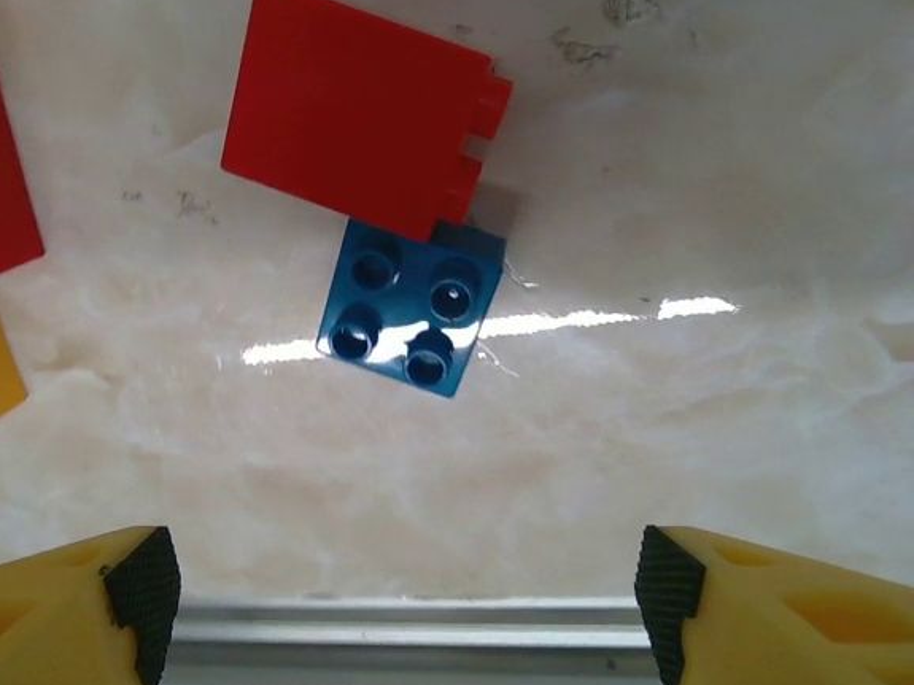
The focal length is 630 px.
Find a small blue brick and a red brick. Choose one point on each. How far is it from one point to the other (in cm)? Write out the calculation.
Small blue brick: pixel (415, 307), depth ≈ 12.3 cm
Red brick: pixel (358, 108), depth ≈ 10.0 cm
Offset in the image plane ≈ 3.3 cm
Depth offset = 12.3 - 10.0 = 2.3 cm
Straight-line distance = sqrt(offset in the image plane^2 + depth offset^2) = sqrt(3.3^2 + 2.3^2) = 4.0 cm
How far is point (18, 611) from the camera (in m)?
0.067
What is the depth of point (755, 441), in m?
0.144
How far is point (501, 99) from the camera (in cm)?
10.0
